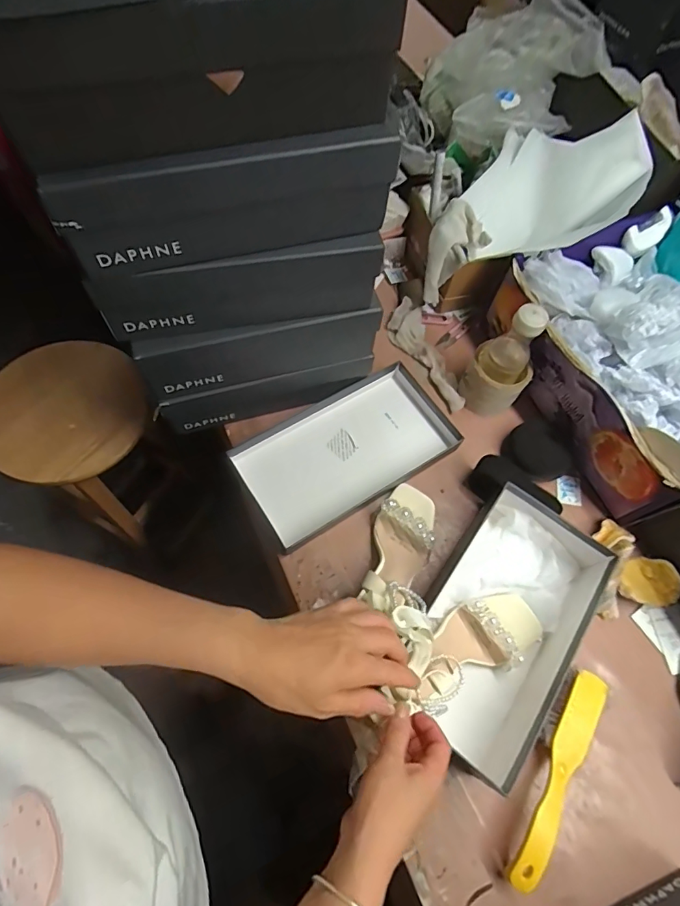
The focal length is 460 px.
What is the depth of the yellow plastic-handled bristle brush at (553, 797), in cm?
51.0
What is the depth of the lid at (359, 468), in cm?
67.1
